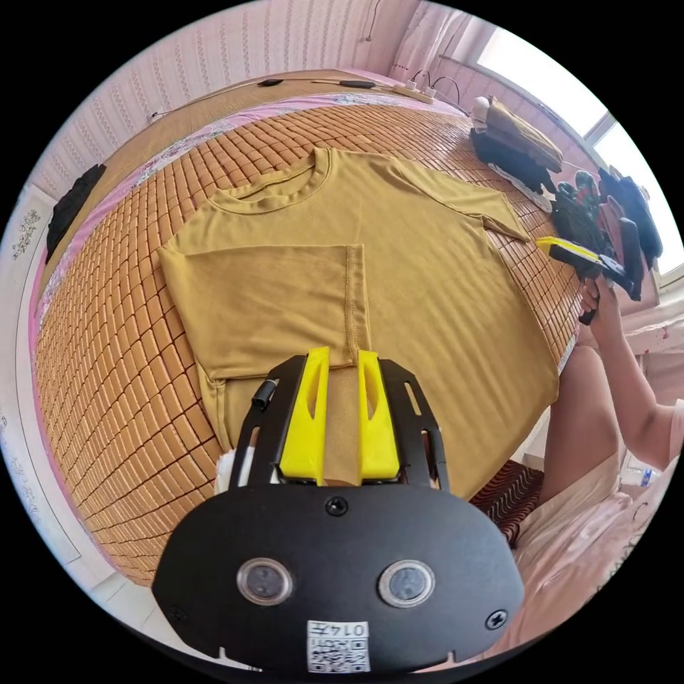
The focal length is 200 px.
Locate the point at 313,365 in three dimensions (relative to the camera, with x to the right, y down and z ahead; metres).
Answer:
(-0.016, 0.009, 0.106)

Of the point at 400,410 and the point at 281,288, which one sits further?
the point at 281,288

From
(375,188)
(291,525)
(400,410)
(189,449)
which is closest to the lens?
(291,525)

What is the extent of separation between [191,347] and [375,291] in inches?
9.51

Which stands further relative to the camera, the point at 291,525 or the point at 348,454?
the point at 348,454

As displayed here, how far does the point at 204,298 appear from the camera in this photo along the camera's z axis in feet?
0.713

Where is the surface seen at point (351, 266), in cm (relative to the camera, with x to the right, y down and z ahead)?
(0.9, -10.6, 24.3)

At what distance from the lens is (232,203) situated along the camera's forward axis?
237 mm

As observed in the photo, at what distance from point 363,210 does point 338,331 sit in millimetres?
195

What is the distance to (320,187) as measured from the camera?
258 millimetres

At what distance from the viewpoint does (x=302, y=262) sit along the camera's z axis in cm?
23.7

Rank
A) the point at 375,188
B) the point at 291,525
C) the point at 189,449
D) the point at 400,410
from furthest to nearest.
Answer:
the point at 375,188
the point at 189,449
the point at 400,410
the point at 291,525

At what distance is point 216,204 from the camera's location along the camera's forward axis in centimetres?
23.0

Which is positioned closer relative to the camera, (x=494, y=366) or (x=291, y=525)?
(x=291, y=525)

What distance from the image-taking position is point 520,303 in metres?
0.266

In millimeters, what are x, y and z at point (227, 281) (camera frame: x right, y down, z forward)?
(-150, -86, 223)

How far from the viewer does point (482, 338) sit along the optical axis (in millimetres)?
248

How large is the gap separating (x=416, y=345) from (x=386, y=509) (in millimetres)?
212

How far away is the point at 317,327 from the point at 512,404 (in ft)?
1.039

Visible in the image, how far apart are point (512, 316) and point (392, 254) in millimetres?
227

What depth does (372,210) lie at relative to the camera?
0.262 metres

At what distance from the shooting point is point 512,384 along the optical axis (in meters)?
0.245
